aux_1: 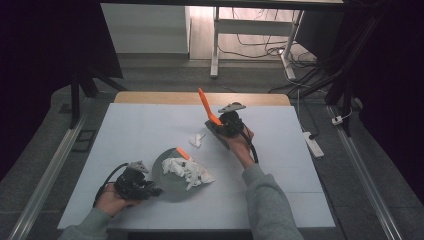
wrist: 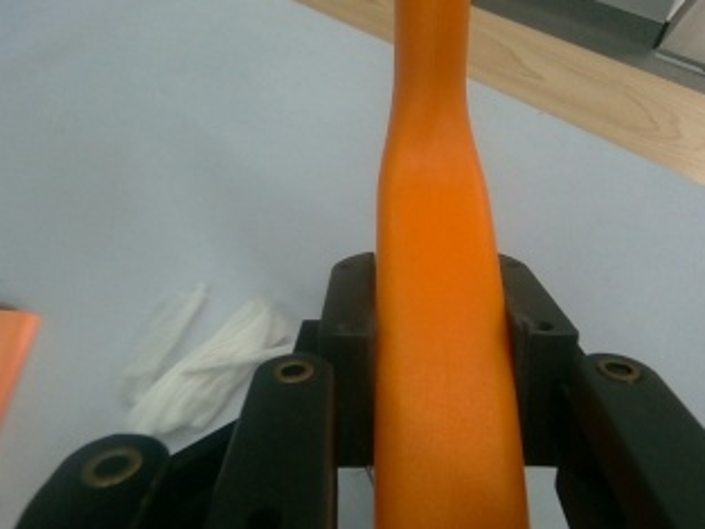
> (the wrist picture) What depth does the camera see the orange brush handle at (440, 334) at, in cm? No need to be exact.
8 cm
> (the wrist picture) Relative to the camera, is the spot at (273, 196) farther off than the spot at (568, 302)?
yep
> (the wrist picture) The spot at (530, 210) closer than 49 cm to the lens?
yep
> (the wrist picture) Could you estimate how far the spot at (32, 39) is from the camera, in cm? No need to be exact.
30 cm
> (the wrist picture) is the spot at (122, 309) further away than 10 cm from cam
yep
